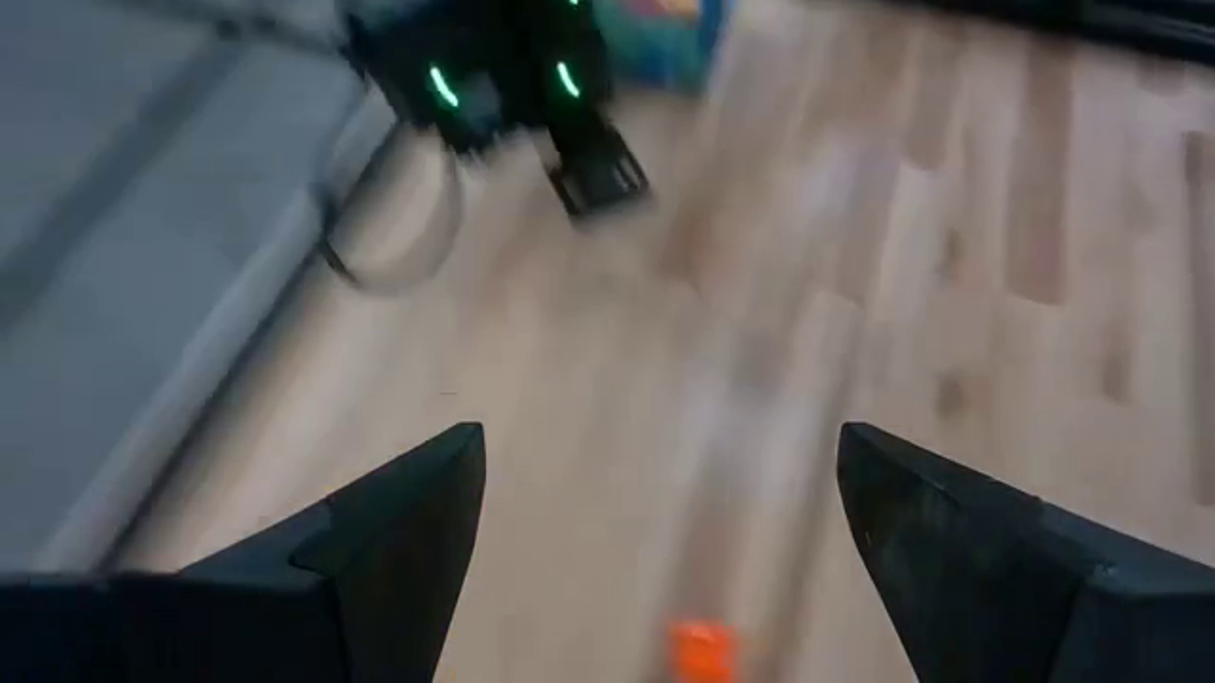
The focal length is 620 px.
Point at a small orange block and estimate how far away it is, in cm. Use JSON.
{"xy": [703, 638], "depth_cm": 35.3}
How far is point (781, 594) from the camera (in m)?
0.374
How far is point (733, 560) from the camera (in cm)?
38.3
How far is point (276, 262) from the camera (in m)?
0.458
